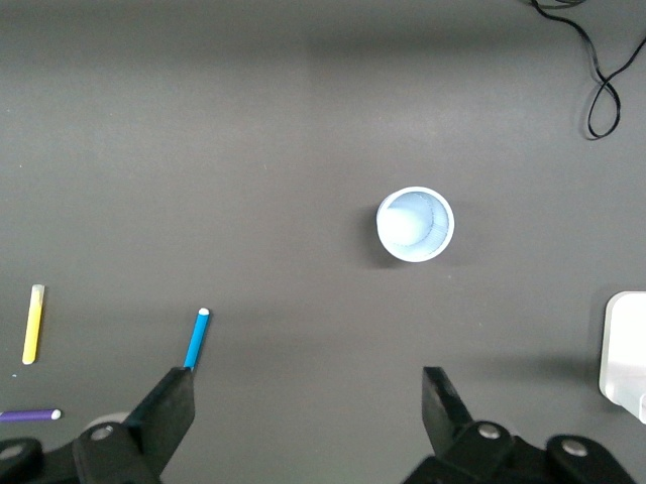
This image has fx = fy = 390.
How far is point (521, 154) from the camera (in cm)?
54.3
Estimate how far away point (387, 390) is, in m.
0.599
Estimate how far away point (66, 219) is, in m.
0.598
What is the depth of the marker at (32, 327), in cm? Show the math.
Physical size ≈ 13.4 cm
Edge pixels: (28, 364), (38, 284)
Size in the image = √((38 − 28)² + (364 − 284)²) = 81 px
Depth = focal length × physical size ÷ size in the image = 390 × 13.4 ÷ 81 = 64.5 cm
